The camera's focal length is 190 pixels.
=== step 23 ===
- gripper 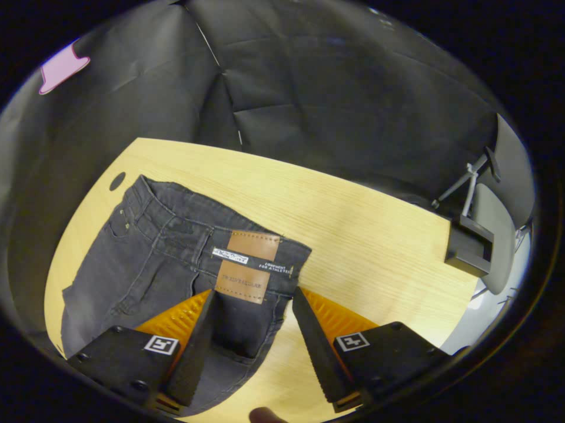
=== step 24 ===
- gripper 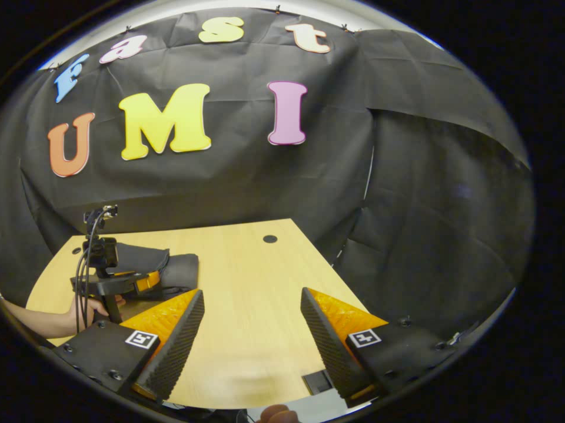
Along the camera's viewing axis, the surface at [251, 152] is 0.67 m out.
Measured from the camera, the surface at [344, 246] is 1.05 m away.
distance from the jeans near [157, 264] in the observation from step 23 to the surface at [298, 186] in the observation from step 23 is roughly 0.18 m
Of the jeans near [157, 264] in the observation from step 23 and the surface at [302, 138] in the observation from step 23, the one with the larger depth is the surface at [302, 138] in the observation from step 23.
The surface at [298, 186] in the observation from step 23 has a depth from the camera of 0.20 m.
